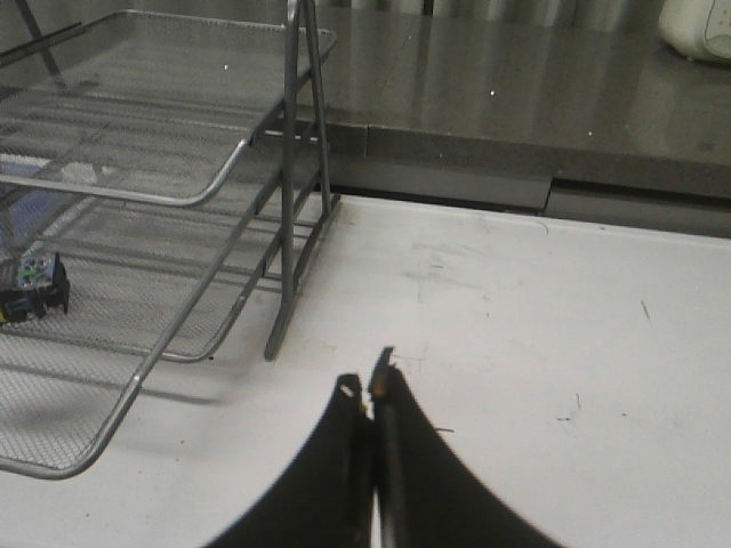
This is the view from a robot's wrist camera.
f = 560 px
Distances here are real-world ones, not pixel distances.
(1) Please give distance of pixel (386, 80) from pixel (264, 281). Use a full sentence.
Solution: Pixel (386, 80) and pixel (264, 281) are 37.3 centimeters apart.
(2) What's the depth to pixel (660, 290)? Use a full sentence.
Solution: In this image, the depth of pixel (660, 290) is roughly 57.6 centimeters.
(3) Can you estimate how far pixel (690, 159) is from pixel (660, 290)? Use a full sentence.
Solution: The actual distance between pixel (660, 290) and pixel (690, 159) is close to 15.3 centimeters.
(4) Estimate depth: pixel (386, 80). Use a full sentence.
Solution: The distance between the lens and pixel (386, 80) is 78.1 centimeters.
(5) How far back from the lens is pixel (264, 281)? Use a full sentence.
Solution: The camera sees pixel (264, 281) at a depth of 55.9 centimeters.
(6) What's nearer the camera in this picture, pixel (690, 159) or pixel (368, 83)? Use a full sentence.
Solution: Between pixel (690, 159) and pixel (368, 83), the lens is nearest to pixel (690, 159).
